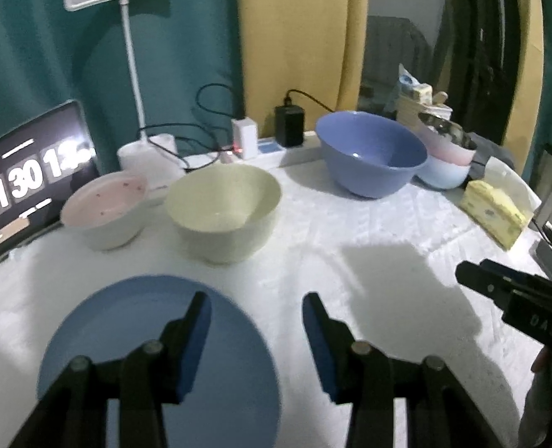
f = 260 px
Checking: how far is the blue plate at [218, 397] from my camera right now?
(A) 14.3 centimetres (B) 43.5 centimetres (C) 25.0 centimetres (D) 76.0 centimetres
(A) 14.3 centimetres

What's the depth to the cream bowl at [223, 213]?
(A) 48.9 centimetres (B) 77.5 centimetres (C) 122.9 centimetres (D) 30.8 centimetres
(D) 30.8 centimetres

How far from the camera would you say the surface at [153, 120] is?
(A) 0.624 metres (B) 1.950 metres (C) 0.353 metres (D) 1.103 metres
(C) 0.353 metres

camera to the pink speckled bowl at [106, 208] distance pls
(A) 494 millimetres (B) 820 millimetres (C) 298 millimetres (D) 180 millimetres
(C) 298 millimetres

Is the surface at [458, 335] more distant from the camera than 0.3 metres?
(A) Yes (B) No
(B) No

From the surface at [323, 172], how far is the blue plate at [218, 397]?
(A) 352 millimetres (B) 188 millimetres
(A) 352 millimetres

